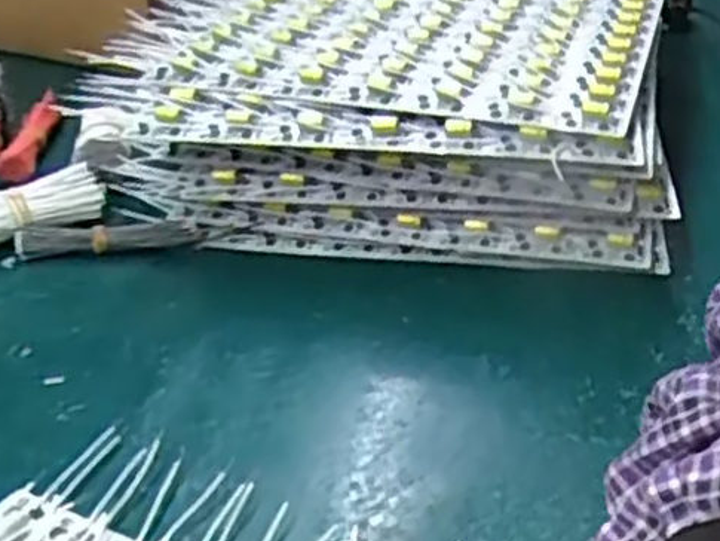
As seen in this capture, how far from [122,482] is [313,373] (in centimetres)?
9.5

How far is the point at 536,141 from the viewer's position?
461 mm

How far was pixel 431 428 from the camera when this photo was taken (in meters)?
0.40

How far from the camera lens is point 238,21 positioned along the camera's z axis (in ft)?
1.91

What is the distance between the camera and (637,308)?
464mm

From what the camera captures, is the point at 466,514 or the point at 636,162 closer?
the point at 466,514

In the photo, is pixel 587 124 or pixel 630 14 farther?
pixel 630 14

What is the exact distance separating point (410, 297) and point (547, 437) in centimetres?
11.3

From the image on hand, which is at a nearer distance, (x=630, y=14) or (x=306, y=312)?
(x=306, y=312)

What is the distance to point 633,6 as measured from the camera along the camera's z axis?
1.918 ft

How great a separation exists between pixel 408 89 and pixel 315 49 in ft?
0.23

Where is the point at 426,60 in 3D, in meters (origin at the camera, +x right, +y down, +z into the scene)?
(0.034, -0.107, 0.517)

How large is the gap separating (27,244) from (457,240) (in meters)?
0.21

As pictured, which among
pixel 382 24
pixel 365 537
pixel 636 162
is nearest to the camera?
pixel 365 537

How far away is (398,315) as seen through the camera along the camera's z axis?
472 mm

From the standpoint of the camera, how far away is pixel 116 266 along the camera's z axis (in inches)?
20.63

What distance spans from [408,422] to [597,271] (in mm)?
136

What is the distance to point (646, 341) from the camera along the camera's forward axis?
0.44 meters

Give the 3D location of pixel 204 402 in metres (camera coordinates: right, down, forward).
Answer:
(-0.063, 0.053, 0.426)

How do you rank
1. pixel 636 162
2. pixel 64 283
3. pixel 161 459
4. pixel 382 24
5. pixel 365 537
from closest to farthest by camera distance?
pixel 365 537 → pixel 161 459 → pixel 636 162 → pixel 64 283 → pixel 382 24

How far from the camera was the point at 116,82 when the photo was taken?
0.55 metres

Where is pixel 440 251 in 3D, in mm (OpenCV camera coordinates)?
(40, -9, 505)

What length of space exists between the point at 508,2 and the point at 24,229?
29.4cm
